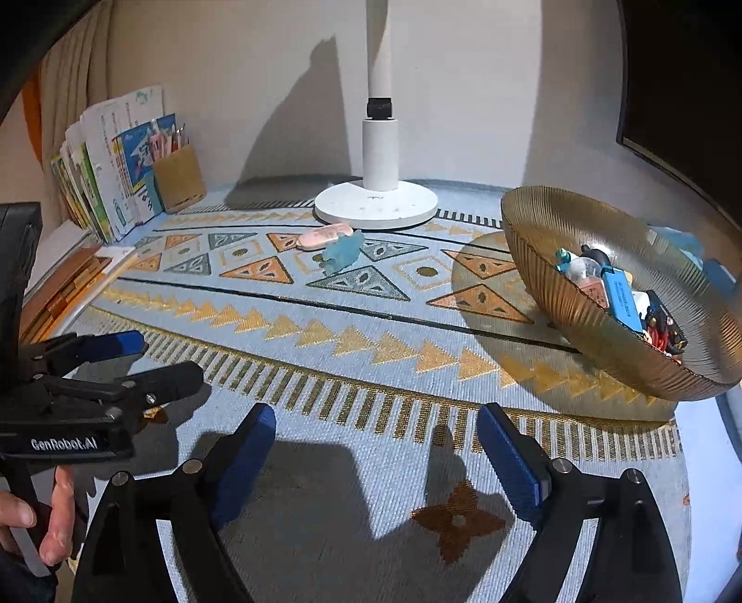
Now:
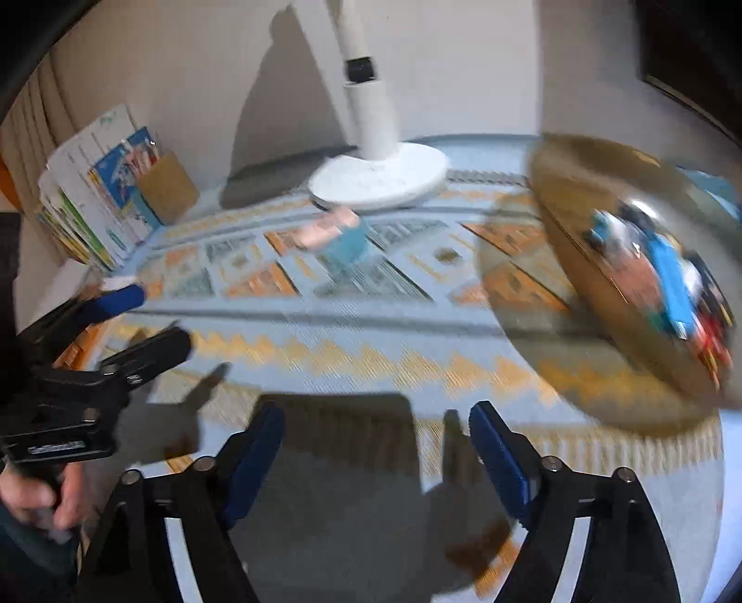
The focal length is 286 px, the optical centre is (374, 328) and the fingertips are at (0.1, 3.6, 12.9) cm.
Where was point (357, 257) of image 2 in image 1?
[349, 263]
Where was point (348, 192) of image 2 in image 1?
[348, 212]
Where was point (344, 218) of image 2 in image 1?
[343, 231]
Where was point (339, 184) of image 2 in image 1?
[342, 205]
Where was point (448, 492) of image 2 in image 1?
[414, 454]
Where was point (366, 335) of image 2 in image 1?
[350, 320]
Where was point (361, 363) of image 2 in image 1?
[344, 341]
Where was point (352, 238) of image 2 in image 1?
[347, 248]
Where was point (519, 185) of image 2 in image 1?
[495, 227]
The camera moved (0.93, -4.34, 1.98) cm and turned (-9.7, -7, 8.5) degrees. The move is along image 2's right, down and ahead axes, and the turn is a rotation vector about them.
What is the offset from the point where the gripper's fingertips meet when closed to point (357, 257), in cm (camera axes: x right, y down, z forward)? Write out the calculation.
Same point in image 1: (349, 263)
Lens distortion: small
Corrected for the turn = (349, 263) rotated by (9.7, 7, -8.5) degrees = (370, 212)
Disparity in y = 212 - 257 = -45 px
Pixels from centre = 212 - 328 = -116 px
Depth = (focal length * move down - pixels from centre * move ahead) / disparity = (286 * (-4.34) - (-116) * 1.98) / (-45) = (-1241.24 - (-229.68)) / (-45) = -1011.56 / (-45) = 22.5 cm
Right of the camera = (x - centre x) * depth / focal length = (357 - 374) * 22.5 / 286 = -1.3 cm
Down from the camera = (y - centre y) * depth / focal length = (257 - 328) * 22.5 / 286 = -5.6 cm
From the fingertips = (right, down, depth) - fingertips = (-1.3, -5.6, 22.5) - (0.1, 3.6, 12.9) = (-1.4, -9.2, 9.6) cm
Would the fingertips close on that exact spot? no
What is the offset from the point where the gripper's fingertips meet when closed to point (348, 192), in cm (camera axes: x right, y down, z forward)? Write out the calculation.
Same point in image 1: (348, 212)
Lens distortion: too large to triangulate
Estimated depth ≈ 26.1 cm
Right of the camera ≈ -2.6 cm
Down from the camera ≈ -13.5 cm
From the fingertips = (right, down, depth) - fingertips = (-2.6, -13.5, 26.1) - (0.1, 3.6, 12.9) = (-2.7, -17.1, 13.2) cm
Would the fingertips close on that exact spot? no
